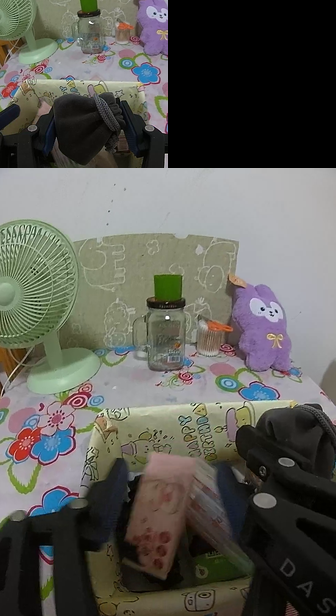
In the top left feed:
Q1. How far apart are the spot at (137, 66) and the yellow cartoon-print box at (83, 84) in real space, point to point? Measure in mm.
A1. ~220mm

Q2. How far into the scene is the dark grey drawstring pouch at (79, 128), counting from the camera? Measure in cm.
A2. ~8.7cm

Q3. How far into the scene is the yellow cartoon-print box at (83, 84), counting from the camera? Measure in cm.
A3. ~18.6cm

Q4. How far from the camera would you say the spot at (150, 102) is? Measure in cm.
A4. ~25.0cm

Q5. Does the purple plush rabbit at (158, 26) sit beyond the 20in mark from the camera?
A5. nope

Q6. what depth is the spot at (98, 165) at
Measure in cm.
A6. ~13.9cm

